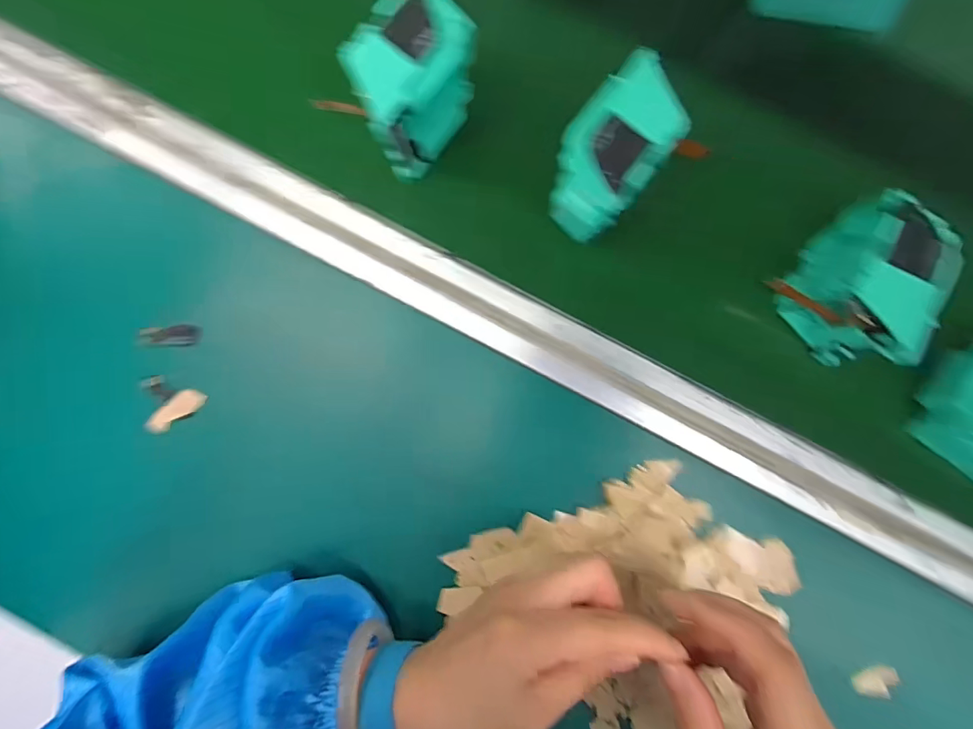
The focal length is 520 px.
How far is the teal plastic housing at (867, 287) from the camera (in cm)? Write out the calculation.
Edges: (770, 282), (957, 282)
Actual span ≈ 10.4 cm
Span in pixels = 957 - 770 = 187 px
Distance = focal length · actual span / span in pixels = 520 · 10.4 / 187 = 28.9 cm
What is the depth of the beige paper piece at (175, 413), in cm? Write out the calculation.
Edges: (151, 433), (199, 391)
Actual span ≈ 4.1 cm
Span in pixels = √((199 - 151)² + (433 - 391)²) = 64 px
Distance = focal length · actual span / span in pixels = 520 · 4.1 / 64 = 33.3 cm
